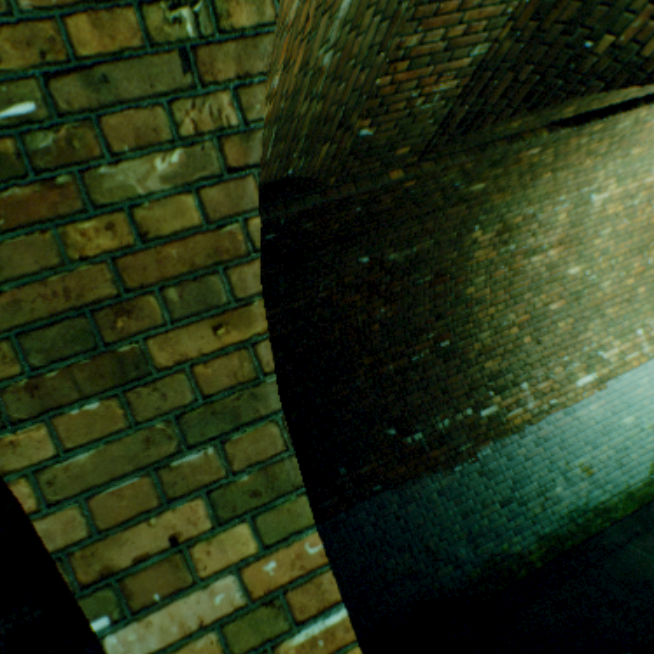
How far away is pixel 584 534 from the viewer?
7.03 meters

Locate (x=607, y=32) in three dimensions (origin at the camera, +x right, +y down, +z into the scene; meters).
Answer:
(1.77, -1.83, 3.93)

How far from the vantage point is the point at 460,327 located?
7.23 metres

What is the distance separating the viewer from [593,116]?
5.66m

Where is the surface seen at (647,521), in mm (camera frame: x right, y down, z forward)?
(4152, 2571, 7218)

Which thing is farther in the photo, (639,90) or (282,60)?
(639,90)

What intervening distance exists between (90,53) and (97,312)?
0.52 meters

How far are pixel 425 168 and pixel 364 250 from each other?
1.25 metres

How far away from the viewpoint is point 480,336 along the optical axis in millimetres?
7377

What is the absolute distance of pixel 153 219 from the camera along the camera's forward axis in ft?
4.15

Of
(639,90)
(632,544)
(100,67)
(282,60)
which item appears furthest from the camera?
(632,544)

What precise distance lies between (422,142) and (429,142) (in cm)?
8

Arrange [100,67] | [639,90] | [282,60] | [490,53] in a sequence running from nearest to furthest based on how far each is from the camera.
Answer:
[100,67] < [282,60] < [490,53] < [639,90]

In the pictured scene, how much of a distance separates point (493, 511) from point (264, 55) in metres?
6.56

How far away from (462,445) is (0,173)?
656cm

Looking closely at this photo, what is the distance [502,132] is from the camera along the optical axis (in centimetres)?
511

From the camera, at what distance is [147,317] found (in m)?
1.25

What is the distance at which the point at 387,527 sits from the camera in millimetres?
6360

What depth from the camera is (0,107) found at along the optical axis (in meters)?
1.13

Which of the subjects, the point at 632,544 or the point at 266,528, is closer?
the point at 266,528

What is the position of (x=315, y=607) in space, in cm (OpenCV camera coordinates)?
(-3, 65, 121)

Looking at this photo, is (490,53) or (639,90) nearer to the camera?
(490,53)

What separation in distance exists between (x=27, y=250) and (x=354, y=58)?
8.23 ft
